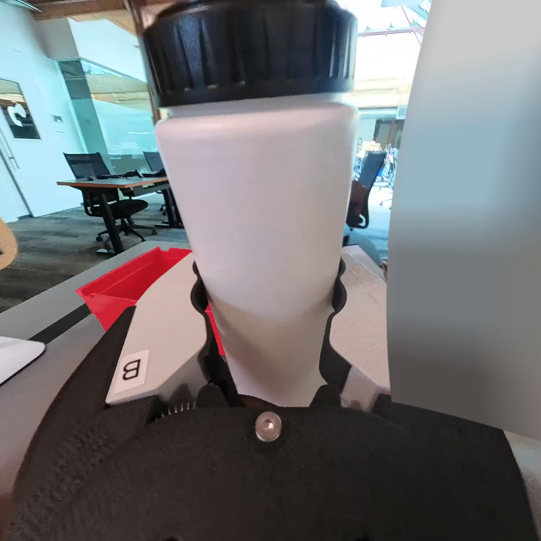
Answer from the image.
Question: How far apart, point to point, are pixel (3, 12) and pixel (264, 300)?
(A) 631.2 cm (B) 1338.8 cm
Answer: A

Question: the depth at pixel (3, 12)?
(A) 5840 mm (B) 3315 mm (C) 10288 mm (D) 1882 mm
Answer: B

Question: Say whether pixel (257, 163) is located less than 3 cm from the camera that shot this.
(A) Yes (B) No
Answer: B

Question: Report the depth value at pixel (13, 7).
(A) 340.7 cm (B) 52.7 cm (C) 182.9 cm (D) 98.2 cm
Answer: A

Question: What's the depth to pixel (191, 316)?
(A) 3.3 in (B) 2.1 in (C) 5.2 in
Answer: A

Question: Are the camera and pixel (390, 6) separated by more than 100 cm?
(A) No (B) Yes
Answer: B

